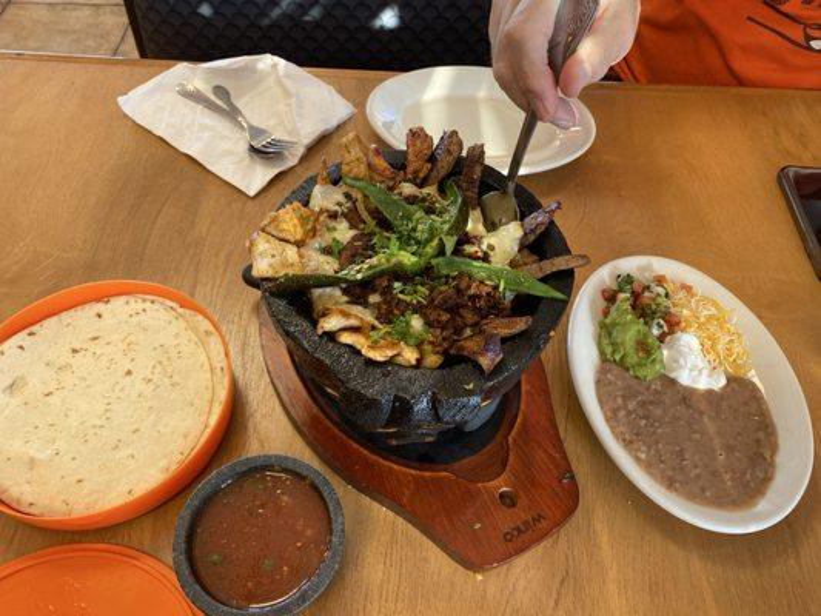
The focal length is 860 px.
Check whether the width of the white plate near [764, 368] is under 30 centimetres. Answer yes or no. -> yes
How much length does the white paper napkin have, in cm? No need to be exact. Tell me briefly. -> Looks like 21 centimetres.
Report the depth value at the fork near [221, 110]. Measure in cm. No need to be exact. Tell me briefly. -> Somewhere near 78 centimetres.
